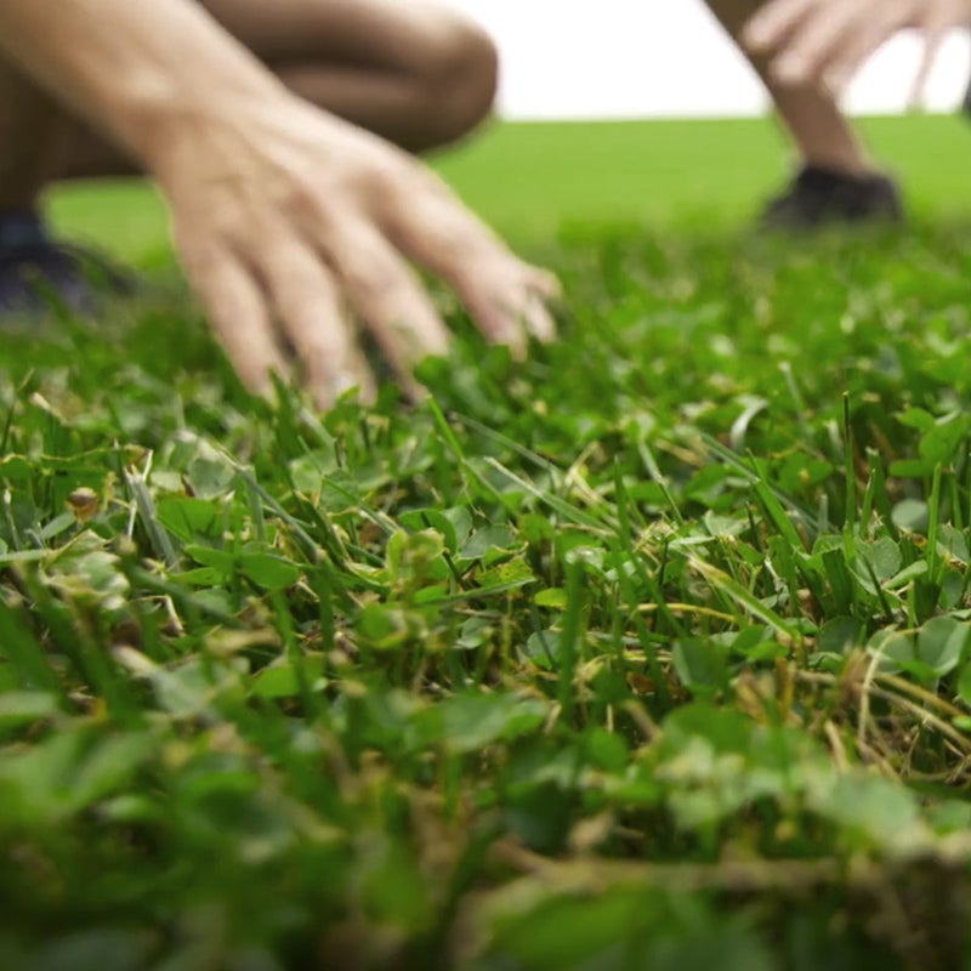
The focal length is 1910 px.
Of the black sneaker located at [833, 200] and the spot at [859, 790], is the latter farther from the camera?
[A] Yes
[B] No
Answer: [B] No
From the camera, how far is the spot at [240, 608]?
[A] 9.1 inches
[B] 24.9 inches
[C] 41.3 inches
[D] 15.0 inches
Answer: [C] 41.3 inches
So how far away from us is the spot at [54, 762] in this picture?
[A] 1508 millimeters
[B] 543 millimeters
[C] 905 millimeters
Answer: [C] 905 millimeters
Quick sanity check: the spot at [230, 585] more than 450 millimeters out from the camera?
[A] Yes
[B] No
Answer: [A] Yes
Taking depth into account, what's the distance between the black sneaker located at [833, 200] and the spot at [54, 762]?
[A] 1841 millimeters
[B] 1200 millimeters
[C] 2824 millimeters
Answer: [A] 1841 millimeters
